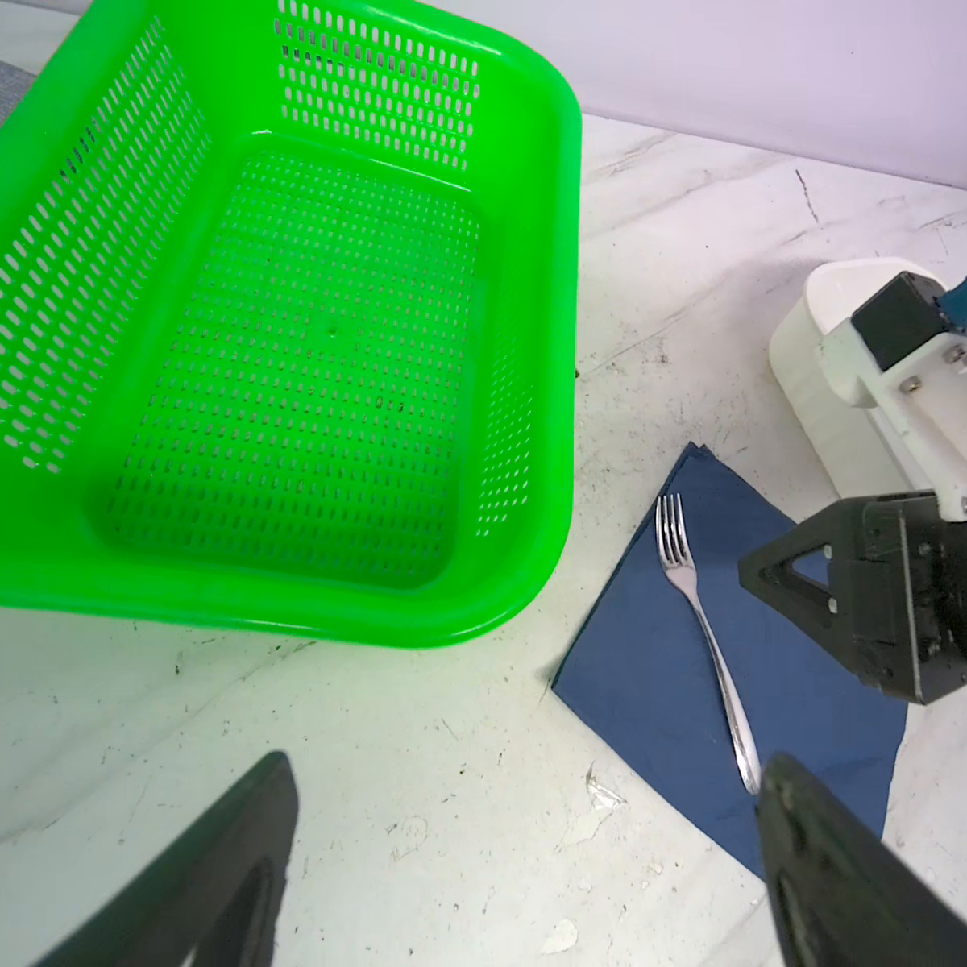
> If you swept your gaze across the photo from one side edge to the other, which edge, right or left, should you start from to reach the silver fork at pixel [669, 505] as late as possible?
left
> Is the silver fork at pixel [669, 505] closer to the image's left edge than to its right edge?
no
